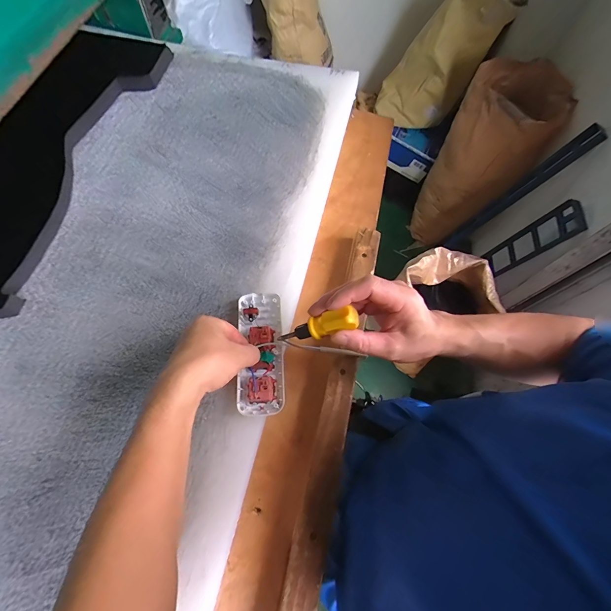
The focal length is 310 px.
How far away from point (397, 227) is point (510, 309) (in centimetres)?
80.4

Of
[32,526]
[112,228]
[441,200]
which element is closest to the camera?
[32,526]

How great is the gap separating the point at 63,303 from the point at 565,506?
57.6cm

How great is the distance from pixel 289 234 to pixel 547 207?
4.022ft

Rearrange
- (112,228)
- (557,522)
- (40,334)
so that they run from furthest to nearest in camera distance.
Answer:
(112,228) → (40,334) → (557,522)

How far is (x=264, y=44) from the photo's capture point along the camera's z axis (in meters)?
1.541

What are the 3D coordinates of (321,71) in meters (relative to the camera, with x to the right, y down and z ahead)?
(0.031, -0.465, 0.615)

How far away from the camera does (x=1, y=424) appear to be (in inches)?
15.16

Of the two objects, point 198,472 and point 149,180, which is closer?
point 198,472

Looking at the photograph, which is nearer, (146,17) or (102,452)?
(102,452)

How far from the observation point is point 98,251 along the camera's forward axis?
479 millimetres

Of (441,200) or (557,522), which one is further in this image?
(441,200)

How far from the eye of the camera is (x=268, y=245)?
0.484 m

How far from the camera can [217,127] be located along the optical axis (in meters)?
0.581

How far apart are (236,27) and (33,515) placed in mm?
1693

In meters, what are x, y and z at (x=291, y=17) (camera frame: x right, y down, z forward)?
(-0.054, -1.138, 1.226)

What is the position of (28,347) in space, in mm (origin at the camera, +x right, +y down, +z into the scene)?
(-375, 57, 419)

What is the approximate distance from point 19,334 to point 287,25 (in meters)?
1.462

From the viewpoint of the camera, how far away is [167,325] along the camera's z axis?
43.3 cm

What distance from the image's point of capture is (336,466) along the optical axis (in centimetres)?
38.3

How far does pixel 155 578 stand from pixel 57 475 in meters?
0.254

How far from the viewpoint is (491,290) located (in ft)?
3.463

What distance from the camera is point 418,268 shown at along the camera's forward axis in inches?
42.54
